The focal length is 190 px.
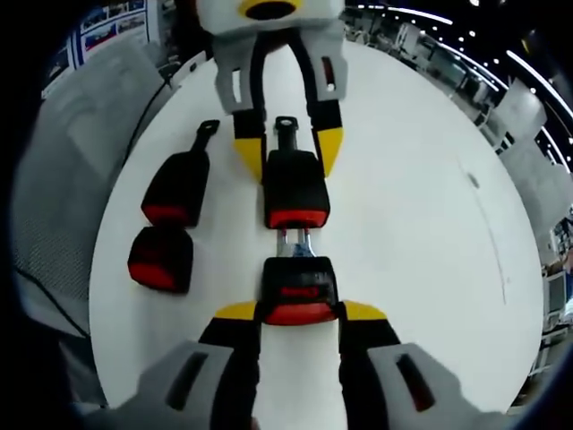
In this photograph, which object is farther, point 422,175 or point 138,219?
point 422,175

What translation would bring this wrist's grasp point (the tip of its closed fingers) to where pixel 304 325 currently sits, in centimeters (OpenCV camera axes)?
(0.6, 1.9, 0.1)

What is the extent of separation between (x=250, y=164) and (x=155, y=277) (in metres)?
0.113

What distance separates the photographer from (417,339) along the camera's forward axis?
0.125 meters

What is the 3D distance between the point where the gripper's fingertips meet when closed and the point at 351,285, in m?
0.050

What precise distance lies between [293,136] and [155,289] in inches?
8.25

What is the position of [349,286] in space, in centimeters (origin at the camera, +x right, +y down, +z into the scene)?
(4.8, 5.6, 14.4)

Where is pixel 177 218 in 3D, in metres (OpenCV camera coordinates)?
(-0.088, 0.000, 0.128)

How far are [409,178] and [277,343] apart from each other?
0.245m

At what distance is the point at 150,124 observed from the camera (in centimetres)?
21.2

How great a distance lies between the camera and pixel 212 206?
0.530ft

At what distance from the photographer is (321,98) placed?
117 millimetres

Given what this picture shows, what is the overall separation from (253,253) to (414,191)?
0.208 metres

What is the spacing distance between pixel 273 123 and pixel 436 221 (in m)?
0.249

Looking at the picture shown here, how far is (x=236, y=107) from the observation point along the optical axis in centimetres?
11.7

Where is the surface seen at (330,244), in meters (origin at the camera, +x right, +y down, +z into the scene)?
(0.034, 0.022, 0.160)

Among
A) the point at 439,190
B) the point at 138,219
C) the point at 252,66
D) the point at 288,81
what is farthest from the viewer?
the point at 288,81

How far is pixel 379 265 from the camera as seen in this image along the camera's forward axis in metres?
0.156

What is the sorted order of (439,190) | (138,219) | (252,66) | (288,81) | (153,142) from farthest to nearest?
(288,81)
(439,190)
(153,142)
(138,219)
(252,66)

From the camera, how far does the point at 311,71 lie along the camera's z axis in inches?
4.13

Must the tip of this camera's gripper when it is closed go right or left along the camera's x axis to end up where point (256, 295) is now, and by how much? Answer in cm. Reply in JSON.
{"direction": "left", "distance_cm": 3.0}

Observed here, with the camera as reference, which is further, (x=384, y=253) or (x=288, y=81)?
(x=288, y=81)

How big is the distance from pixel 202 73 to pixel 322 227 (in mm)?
452

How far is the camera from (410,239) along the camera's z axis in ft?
0.568

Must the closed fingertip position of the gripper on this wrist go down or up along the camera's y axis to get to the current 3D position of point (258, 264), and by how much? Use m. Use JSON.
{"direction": "up", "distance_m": 0.025}

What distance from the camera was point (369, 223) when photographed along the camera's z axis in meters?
0.175
